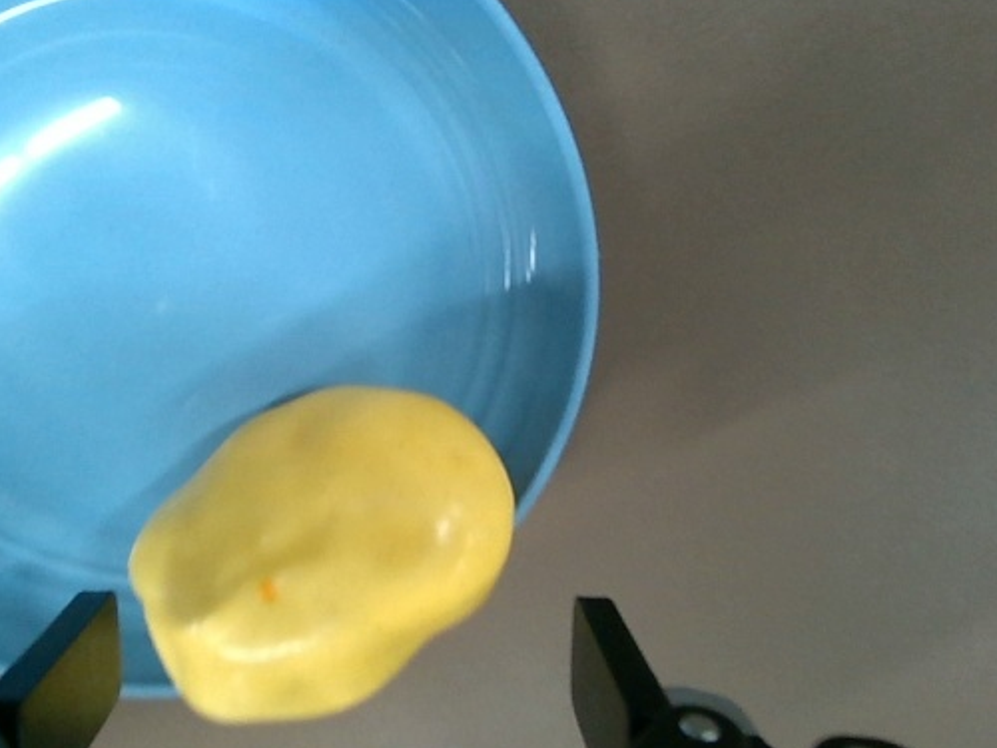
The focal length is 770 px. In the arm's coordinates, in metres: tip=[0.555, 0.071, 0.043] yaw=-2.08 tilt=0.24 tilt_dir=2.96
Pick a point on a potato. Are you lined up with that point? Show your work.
Potato: pixel (332, 547)
Spot straight below the gripper: (352, 613)
Error right in the image ~ -0.004 m
Error up in the image ~ 0.015 m
Image right, in the arm's axes = (cos(yaw), sin(yaw)) = (cos(-2.08), sin(-2.08)) = (-0.487, -0.873)
Image up, in the arm's axes = (-sin(yaw), cos(yaw)) = (0.873, -0.487)
Move = error right * image right + error up * image up = -0.004 * (-0.487, -0.873) + 0.015 * (0.873, -0.487) = (0.015, -0.004) m
Target = tip + move = (0.555, 0.071) + (0.015, -0.004) = (0.570, 0.067) m
Distance to move = sqrt(0.015**2 + (-0.004)**2) = 0.016 m
Lined up (within 0.02 m)? 0.016 < 0.02, so yes
